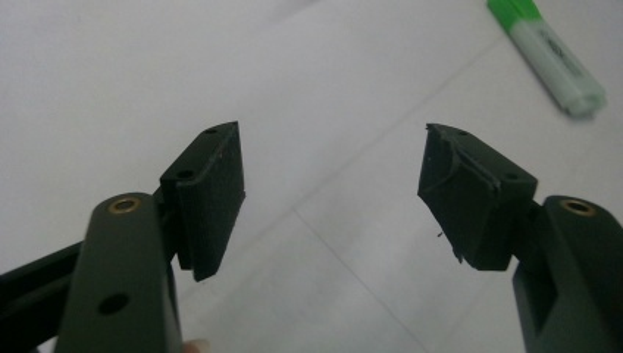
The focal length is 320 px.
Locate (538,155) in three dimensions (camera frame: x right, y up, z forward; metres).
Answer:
(0.136, 0.013, 0.189)

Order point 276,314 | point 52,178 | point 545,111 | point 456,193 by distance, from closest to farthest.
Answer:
point 456,193
point 276,314
point 52,178
point 545,111

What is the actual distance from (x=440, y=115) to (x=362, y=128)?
2.00 inches

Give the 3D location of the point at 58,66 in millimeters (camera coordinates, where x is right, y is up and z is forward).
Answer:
(-164, 71, 204)

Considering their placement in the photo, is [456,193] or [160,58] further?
[160,58]

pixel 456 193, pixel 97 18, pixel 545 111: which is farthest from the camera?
pixel 97 18

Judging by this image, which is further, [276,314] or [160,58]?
[160,58]

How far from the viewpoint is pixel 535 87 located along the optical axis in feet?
0.706

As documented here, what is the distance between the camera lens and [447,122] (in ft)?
0.646

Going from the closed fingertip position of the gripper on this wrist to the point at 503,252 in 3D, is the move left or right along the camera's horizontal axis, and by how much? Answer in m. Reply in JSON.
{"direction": "right", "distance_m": 0.046}

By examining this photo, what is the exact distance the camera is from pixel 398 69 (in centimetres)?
21.6

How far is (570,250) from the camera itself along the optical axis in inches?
2.40

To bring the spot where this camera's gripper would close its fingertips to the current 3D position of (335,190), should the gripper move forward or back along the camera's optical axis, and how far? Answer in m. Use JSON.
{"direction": "forward", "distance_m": 0.066}

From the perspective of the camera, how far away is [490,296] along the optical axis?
151mm

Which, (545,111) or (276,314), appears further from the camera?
(545,111)

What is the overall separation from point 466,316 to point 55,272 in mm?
155

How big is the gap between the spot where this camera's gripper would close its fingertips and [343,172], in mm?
73

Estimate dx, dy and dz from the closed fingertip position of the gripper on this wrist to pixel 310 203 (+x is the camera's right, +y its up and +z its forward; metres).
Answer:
(-0.005, -0.019, 0.062)

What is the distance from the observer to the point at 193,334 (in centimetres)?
13.8

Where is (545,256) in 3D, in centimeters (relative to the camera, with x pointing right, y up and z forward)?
(5.0, -1.7, 6.8)

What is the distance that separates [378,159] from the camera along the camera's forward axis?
184 millimetres

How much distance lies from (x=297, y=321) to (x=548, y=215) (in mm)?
109

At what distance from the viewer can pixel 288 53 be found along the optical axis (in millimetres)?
221

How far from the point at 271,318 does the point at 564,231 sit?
4.60 inches

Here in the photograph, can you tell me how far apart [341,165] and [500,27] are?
0.178 m

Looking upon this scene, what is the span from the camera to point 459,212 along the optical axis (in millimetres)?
92

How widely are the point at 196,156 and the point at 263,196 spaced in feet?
0.273
